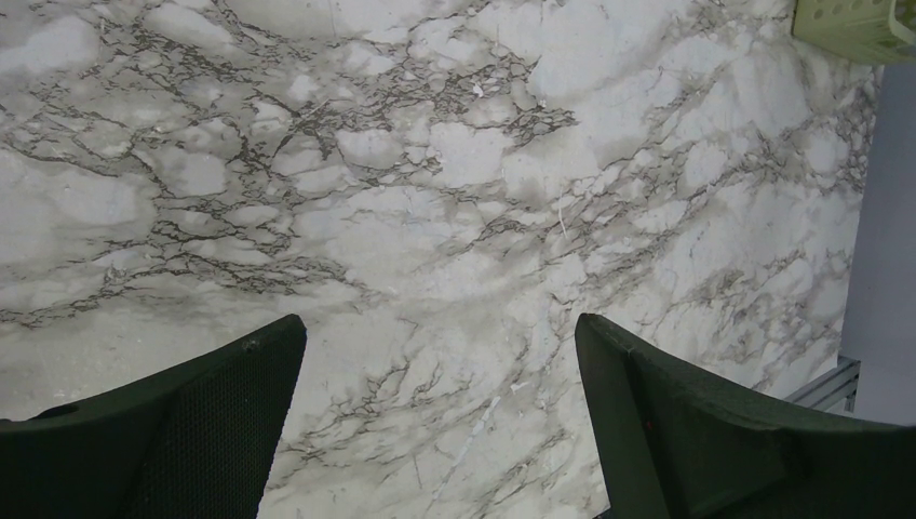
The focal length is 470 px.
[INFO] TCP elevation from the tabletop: 0.145 m.
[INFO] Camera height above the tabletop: 0.270 m.
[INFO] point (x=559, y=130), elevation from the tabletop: 0.000 m.
